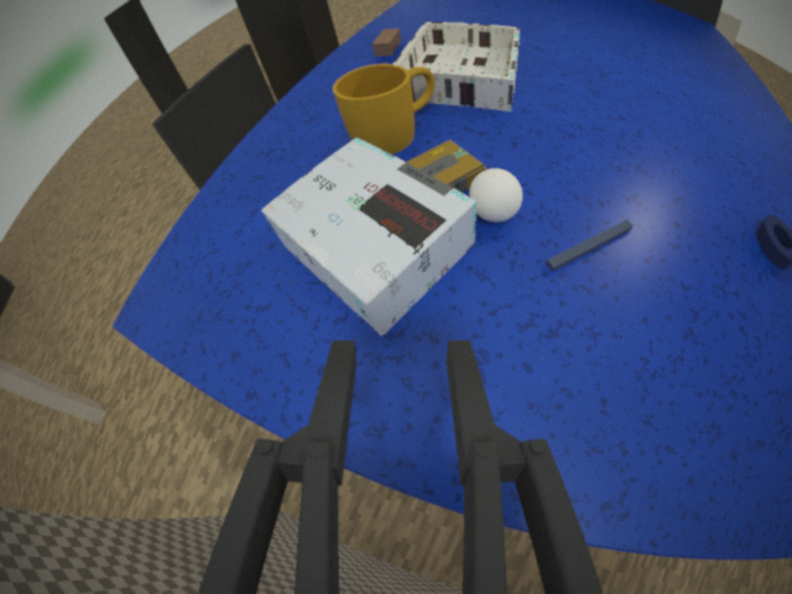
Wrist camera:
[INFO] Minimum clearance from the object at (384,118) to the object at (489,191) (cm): 9.8
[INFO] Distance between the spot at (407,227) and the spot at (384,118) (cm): 13.7
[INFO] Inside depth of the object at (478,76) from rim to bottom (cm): 3.6
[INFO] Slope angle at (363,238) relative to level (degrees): 0
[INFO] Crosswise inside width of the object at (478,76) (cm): 13.0
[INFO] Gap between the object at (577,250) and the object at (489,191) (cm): 4.4
